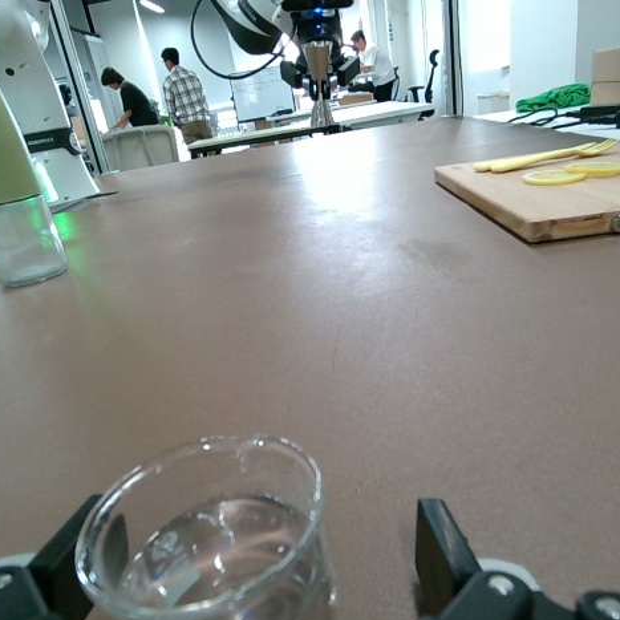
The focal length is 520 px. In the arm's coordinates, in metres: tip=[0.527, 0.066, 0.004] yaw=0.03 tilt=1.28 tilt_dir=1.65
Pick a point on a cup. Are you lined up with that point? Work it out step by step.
Cup: at (203, 544)
Going straight down, the gripper lands at: (274, 518)
Error right in the image: about -0.021 m
Error up in the image: about -0.008 m
Image right, in the arm's axes = (cos(yaw), sin(yaw)) = (cos(0.03), sin(0.03)) = (1.000, 0.030)
Image up, in the arm's axes = (-sin(yaw), cos(yaw)) = (-0.030, 1.000)
Move = error right * image right + error up * image up = -0.021 * (1.000, 0.030) + (-0.008) * (-0.030, 1.000) = (-0.021, -0.009) m
New position = tip + move = (0.527, 0.066) + (-0.021, -0.009) = (0.506, 0.057) m
Length of the move = sqrt((-0.021)^2 + (-0.009)^2) = 0.023 m
Lined up (within 0.02 m)? 0.023 >= 0.02, so no
